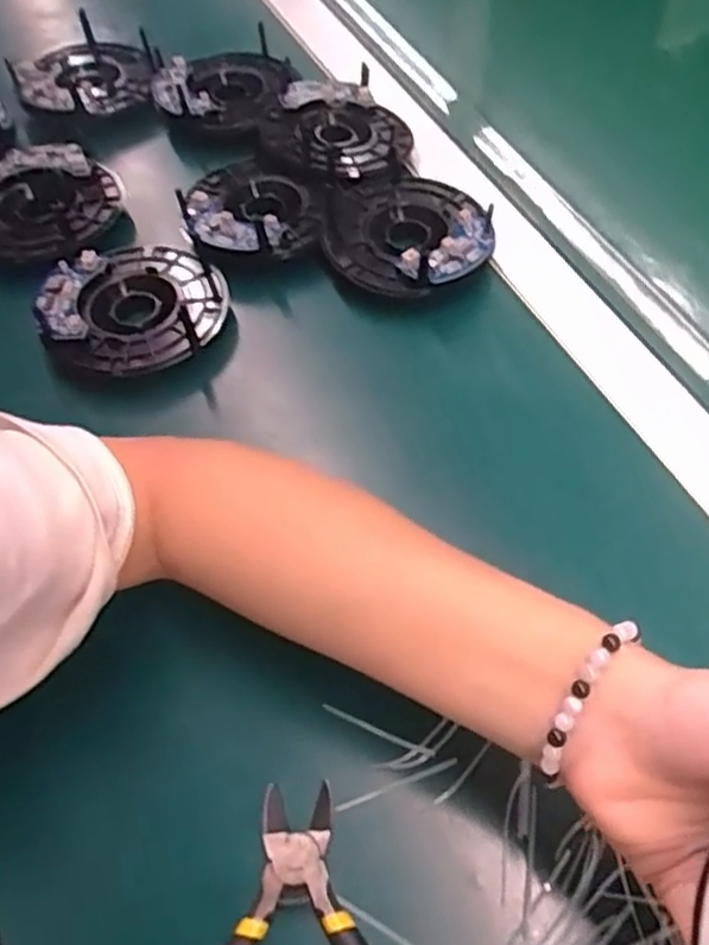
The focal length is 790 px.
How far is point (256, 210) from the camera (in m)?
0.474
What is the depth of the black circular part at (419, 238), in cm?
46.5
